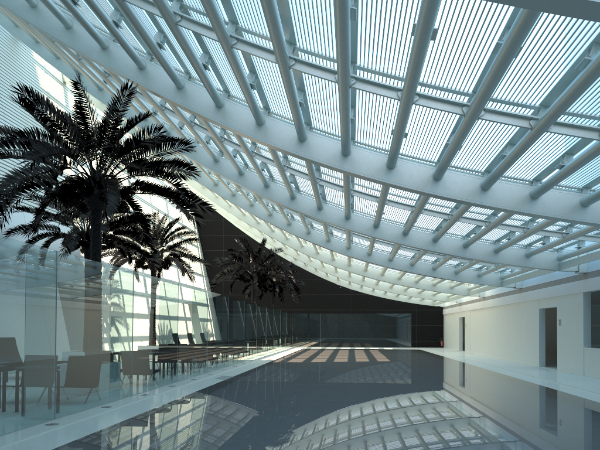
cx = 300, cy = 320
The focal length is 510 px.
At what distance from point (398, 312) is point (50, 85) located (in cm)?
2795

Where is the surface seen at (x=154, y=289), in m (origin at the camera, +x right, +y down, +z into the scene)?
(-3.43, -0.71, 12.02)

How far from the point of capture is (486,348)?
27613mm

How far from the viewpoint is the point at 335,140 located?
10.5m

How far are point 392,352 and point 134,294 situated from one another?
23878 mm

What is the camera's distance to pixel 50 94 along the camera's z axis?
2242 centimetres

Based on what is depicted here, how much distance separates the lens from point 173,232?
75.1 ft

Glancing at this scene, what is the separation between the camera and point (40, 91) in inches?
851

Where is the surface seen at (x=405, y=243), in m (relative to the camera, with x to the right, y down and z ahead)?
(3.35, -2.44, 16.29)

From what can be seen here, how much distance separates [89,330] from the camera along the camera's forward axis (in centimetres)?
906

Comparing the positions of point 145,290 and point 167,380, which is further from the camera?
point 167,380

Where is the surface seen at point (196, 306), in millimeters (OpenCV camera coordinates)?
(-3098, -399, 15301)

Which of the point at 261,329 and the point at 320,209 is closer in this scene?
the point at 320,209

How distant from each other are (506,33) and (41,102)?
8.83m

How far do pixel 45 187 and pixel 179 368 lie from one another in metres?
5.47

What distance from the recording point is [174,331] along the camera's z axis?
528 inches

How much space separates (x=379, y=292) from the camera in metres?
40.4

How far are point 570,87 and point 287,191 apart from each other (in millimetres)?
11381

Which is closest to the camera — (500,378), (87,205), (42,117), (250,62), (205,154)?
(250,62)

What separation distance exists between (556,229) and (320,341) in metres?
27.3

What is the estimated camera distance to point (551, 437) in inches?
277

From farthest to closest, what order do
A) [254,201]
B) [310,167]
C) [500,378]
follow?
[254,201], [500,378], [310,167]
